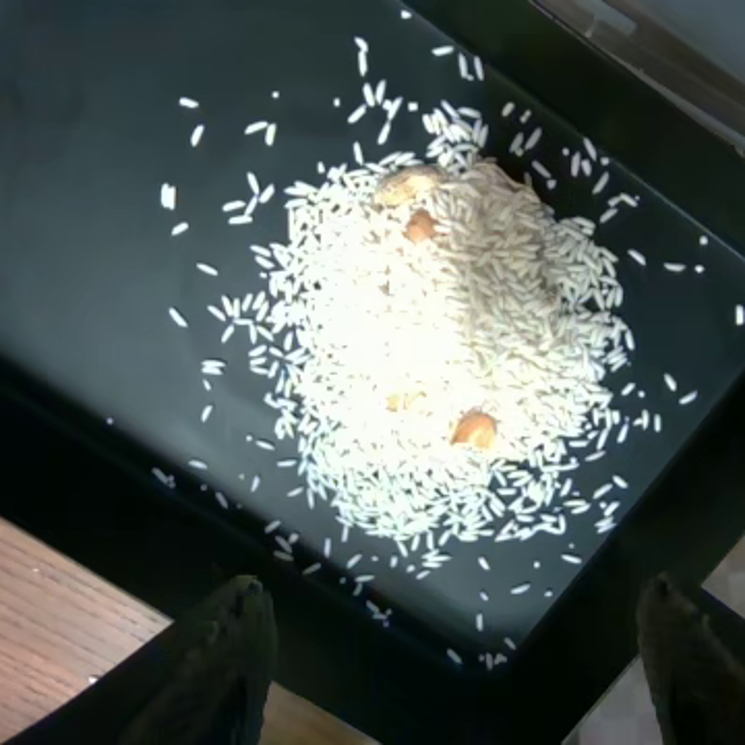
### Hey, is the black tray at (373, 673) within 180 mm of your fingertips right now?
Yep

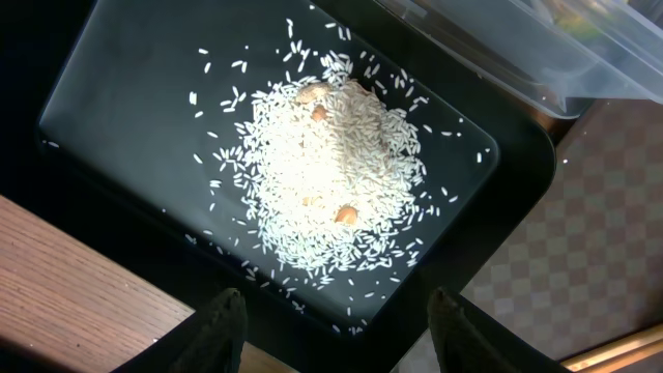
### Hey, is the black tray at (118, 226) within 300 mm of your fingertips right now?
Yep

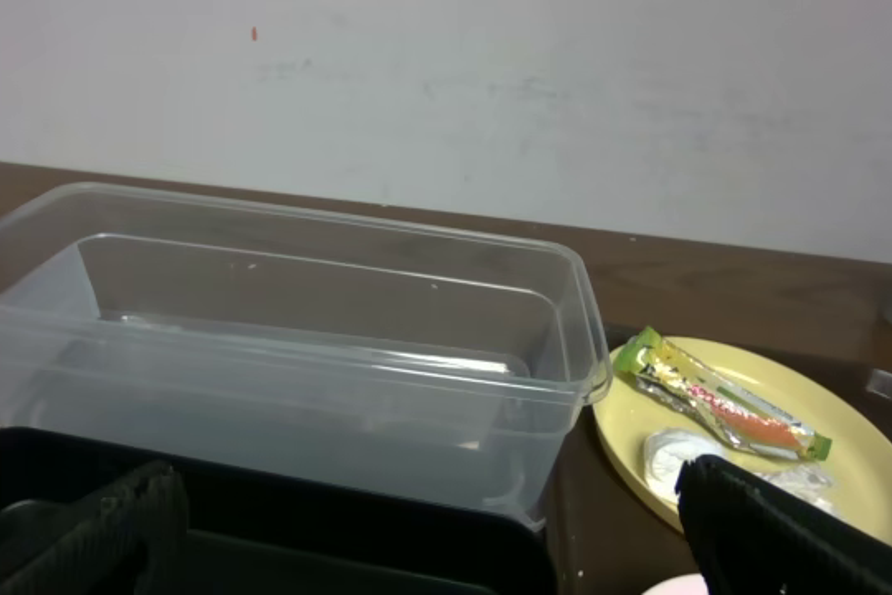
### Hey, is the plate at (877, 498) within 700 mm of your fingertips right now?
Yep

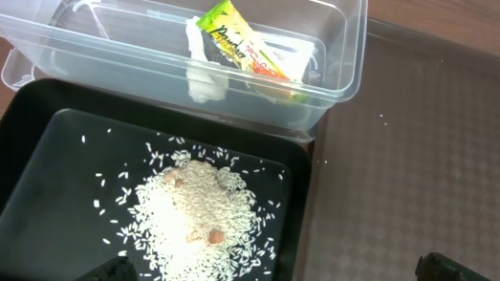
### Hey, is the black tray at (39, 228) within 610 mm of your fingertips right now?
Yep

